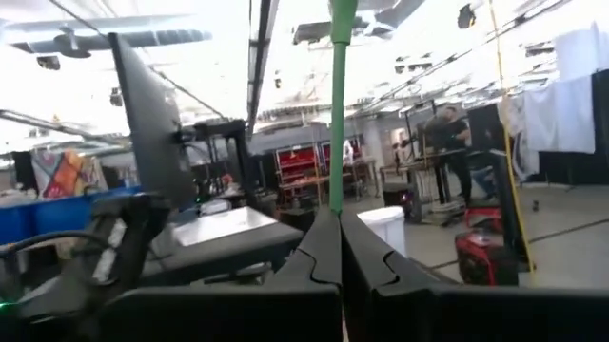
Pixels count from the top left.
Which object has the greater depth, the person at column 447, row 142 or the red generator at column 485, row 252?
I think the person.
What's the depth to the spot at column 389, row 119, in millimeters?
Around 5220 mm.
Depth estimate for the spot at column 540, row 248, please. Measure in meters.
2.881 m from the camera.
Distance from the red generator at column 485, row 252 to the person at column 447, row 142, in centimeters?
approx 287.0 cm
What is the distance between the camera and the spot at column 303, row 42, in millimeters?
4245 mm.
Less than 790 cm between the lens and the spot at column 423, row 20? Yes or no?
yes
